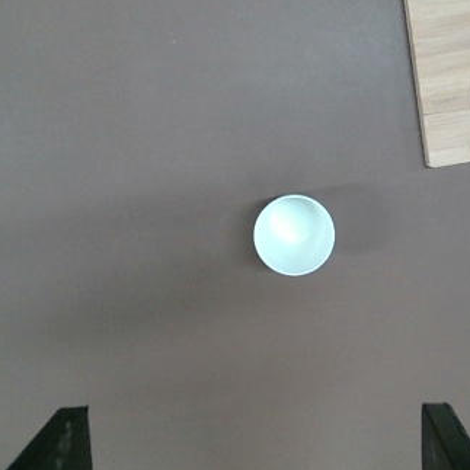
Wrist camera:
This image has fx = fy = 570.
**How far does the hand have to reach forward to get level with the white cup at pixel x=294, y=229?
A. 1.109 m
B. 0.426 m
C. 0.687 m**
B

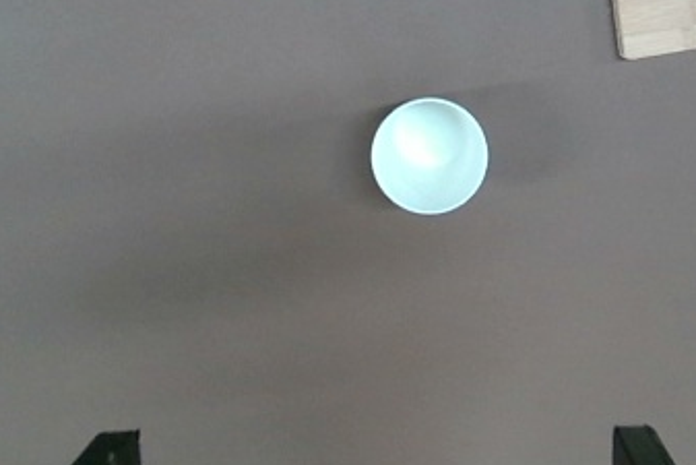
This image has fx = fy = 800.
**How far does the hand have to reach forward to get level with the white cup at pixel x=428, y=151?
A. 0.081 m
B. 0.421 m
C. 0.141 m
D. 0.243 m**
B

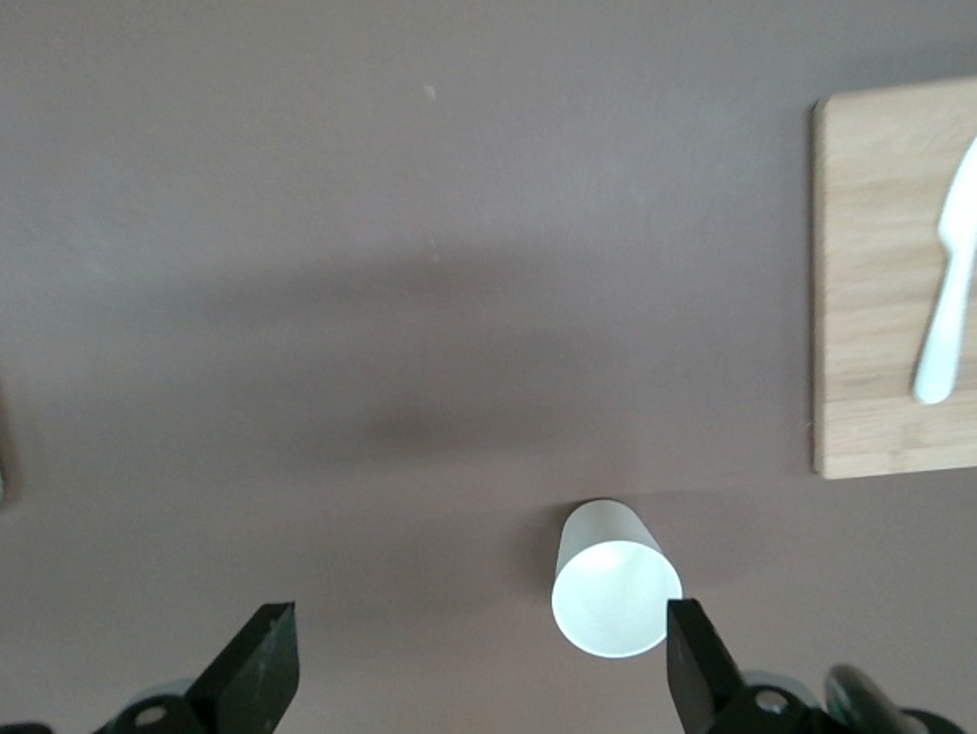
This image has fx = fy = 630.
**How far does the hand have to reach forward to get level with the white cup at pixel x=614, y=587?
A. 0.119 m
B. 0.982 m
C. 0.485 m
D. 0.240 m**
D

